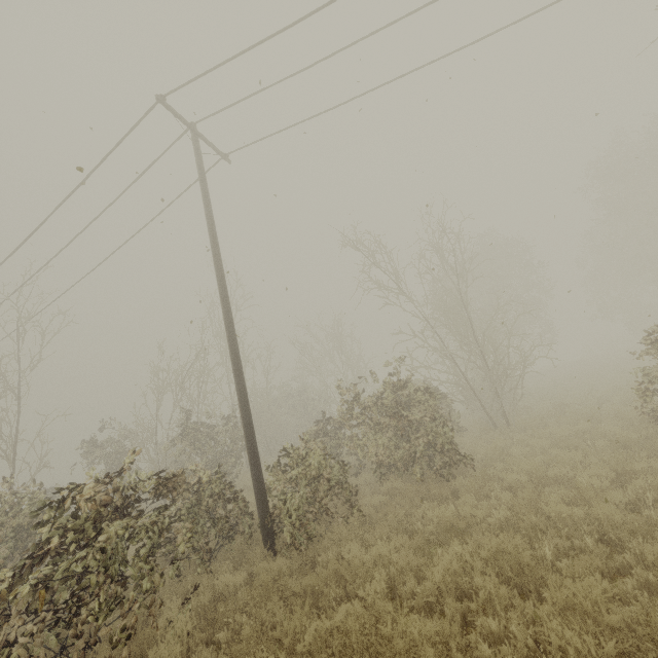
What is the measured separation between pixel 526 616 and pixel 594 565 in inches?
48.3

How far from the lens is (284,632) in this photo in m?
4.49

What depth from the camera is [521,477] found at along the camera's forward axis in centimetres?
779

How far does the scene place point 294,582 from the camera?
594cm

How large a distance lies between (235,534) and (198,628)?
2767 mm

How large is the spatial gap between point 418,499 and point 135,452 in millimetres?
6690

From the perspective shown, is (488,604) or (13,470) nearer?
(488,604)

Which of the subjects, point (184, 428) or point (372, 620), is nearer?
point (372, 620)

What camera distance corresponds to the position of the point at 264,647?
4.65 metres

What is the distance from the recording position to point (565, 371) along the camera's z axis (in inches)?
1119

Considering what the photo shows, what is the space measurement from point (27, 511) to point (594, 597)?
11953 millimetres

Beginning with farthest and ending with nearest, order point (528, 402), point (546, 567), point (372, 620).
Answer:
point (528, 402) → point (546, 567) → point (372, 620)

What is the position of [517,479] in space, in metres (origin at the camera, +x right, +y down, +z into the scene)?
(4.44, 3.54, 7.74)

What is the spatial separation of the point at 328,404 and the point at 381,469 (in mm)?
16009

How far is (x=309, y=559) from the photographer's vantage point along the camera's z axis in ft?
21.8

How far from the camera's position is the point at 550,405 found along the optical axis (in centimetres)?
1602

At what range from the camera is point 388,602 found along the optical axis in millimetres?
4578

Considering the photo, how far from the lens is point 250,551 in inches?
304

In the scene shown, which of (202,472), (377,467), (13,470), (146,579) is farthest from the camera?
(13,470)

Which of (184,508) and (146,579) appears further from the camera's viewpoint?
(184,508)

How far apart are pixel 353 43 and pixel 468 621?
12.0 metres
